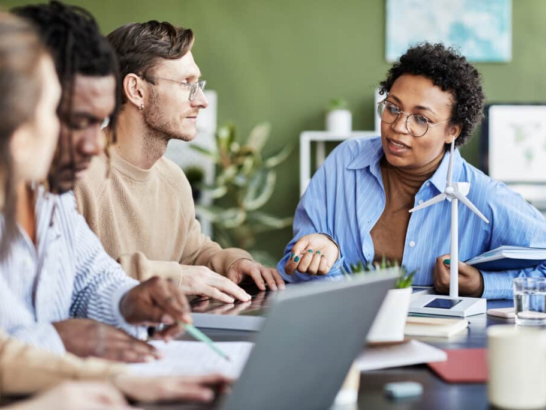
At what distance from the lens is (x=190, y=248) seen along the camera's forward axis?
225cm

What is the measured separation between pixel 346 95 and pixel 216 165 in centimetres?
112

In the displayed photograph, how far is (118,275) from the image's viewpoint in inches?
50.1

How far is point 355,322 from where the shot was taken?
2.68 feet

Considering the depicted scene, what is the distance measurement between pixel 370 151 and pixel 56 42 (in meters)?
1.35

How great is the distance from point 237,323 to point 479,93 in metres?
1.35

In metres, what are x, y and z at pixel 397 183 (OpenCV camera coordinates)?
(0.42, -0.07, 2.24)

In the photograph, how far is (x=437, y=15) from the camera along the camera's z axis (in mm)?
4945

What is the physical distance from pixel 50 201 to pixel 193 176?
11.8 ft

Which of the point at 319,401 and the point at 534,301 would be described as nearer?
the point at 319,401

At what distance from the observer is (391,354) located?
108cm

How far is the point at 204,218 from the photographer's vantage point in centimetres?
477

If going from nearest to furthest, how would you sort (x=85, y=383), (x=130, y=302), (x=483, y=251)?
(x=85, y=383)
(x=130, y=302)
(x=483, y=251)

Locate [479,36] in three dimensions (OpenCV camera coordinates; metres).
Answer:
(1.53, -1.25, 4.91)

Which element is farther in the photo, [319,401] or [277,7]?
[277,7]

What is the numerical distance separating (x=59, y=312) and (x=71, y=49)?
453 millimetres

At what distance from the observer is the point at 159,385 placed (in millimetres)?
798

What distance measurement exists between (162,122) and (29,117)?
1383mm

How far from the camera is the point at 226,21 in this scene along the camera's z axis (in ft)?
16.4

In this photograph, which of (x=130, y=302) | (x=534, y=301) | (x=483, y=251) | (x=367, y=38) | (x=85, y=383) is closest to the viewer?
(x=85, y=383)

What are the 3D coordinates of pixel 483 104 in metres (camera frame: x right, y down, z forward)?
(0.73, -0.35, 2.29)

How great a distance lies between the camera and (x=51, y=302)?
1.12 m

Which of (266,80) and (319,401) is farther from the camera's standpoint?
(266,80)
